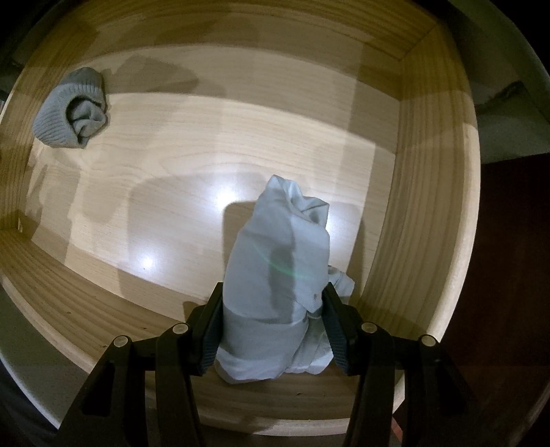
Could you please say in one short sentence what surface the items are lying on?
They are lying on a smooth, light wooden surface with raised wooden sides.

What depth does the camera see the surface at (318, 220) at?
109 mm.

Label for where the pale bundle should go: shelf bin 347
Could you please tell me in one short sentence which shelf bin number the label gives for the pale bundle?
The label gives shelf bin 347.

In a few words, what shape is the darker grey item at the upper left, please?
A small, rounded bundle

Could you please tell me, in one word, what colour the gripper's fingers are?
Black

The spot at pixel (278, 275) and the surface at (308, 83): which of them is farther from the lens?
The surface at (308, 83).

